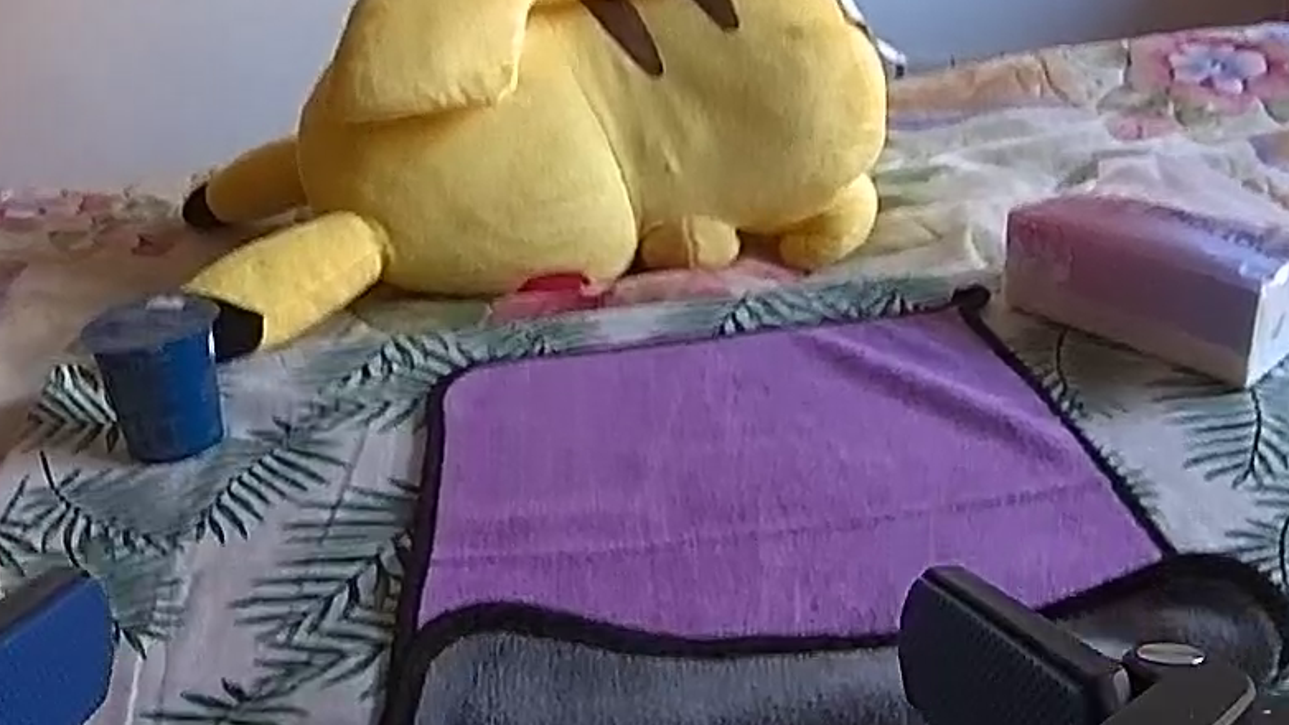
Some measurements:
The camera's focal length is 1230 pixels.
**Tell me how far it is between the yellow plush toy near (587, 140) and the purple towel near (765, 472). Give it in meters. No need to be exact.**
0.30 m.

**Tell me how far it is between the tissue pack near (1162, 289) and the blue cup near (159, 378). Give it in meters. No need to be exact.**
0.47 m.

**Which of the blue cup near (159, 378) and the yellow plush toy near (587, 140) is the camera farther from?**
The yellow plush toy.

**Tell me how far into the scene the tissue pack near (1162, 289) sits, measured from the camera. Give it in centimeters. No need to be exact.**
52 cm.

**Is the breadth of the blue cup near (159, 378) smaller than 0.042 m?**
No.

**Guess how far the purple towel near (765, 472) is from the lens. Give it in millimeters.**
486 mm.

